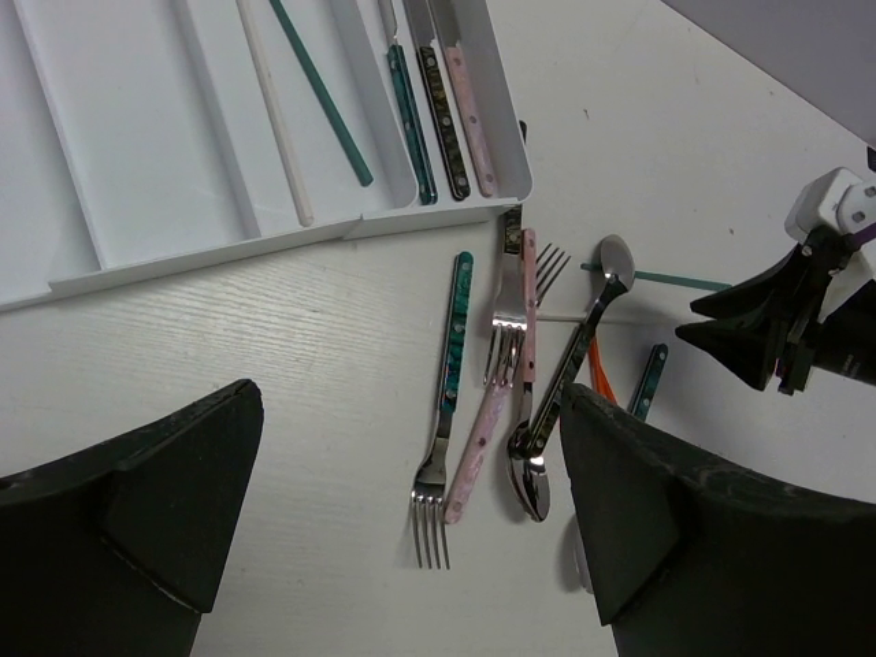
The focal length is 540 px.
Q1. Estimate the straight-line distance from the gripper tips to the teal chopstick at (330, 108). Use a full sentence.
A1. From the end effector fingertips to the teal chopstick at (330, 108) it is 0.268 m.

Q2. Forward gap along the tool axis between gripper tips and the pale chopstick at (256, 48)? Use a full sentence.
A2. Measured along the approach axis, the fingertips are short of the pale chopstick at (256, 48) by 0.270 m.

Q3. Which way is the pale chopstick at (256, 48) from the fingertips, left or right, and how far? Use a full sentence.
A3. The lateral shift required before the jaws line up with the pale chopstick at (256, 48) is 0.105 m to the left.

